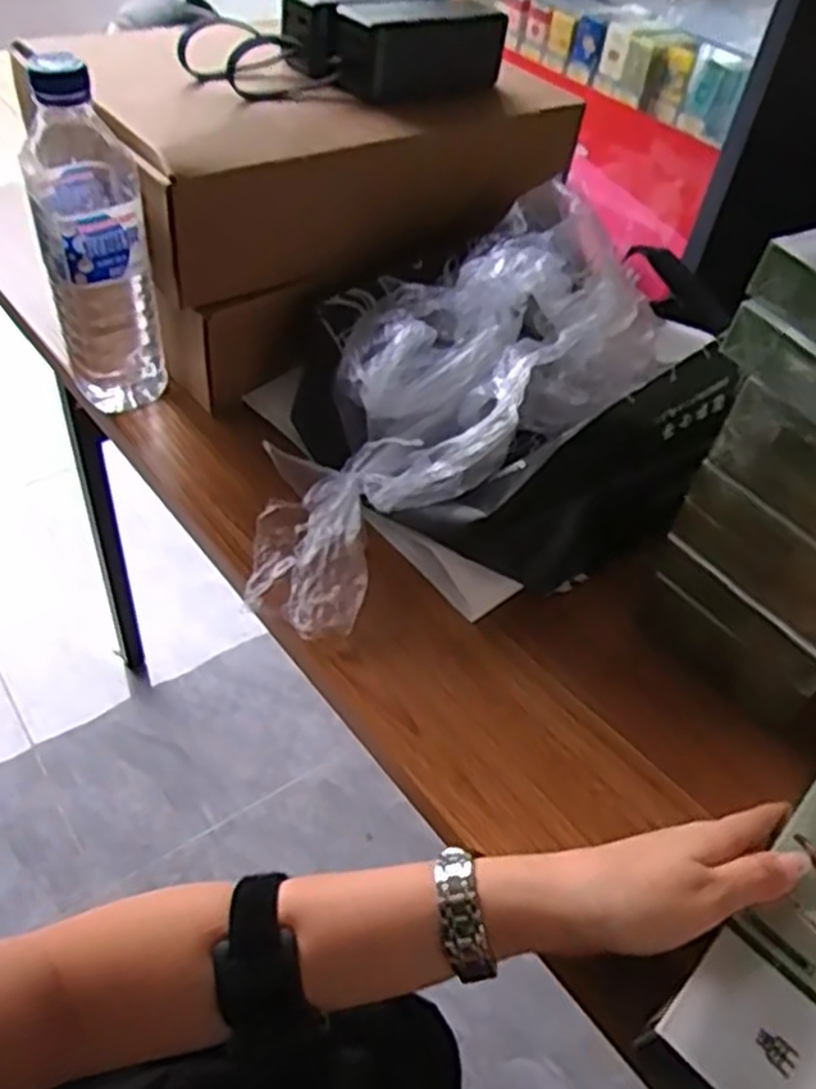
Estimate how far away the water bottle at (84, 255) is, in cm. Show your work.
Endpoints: (52, 52), (137, 408)
Real size ≈ 24.3 cm
Size in the image = √((137 − 52)² + (408 − 52)²) = 366 px
Focal length ≈ 840 px
Distance = focal length × real size ÷ size in the image = 840 × 24.3 ÷ 366 = 55.8 cm
